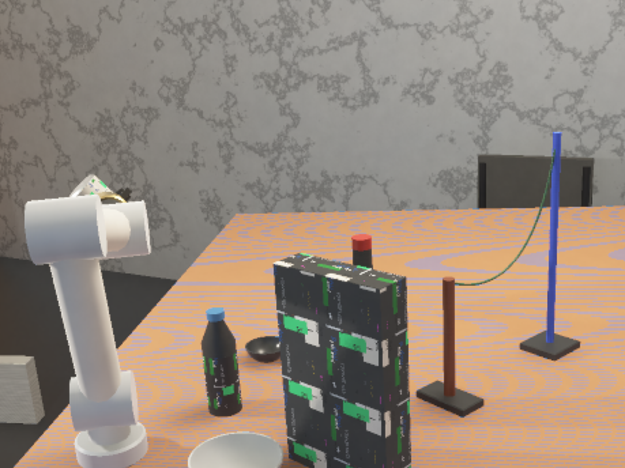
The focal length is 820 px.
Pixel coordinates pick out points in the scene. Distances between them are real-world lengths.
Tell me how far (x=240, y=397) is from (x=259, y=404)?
4.0 centimetres

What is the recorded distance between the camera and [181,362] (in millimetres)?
1564

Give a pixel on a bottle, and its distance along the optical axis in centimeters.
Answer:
(221,366), 132.7 centimeters

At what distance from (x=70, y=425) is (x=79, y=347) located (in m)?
0.283

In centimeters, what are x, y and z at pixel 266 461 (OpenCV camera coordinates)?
(-6.7, 33.3, 118.9)

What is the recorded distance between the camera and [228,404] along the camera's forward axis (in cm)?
134.9

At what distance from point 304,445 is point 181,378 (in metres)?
0.385

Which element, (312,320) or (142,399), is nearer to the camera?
(312,320)

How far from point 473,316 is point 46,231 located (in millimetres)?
959

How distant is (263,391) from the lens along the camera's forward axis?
143.4 centimetres

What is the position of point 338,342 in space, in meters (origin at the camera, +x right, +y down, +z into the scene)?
(0.034, 0.143, 1.086)

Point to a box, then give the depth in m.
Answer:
[346, 372], 1.090 m

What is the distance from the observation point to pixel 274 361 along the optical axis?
5.047 feet

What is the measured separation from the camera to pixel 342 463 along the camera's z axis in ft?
3.753

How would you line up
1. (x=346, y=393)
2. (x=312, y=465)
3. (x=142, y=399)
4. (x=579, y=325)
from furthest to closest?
(x=579, y=325)
(x=142, y=399)
(x=312, y=465)
(x=346, y=393)

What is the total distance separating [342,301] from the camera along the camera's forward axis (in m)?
1.061

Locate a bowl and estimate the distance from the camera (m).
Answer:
(264, 348), 1.581 m

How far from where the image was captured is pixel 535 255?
203.3cm

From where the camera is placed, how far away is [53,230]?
3.367 feet
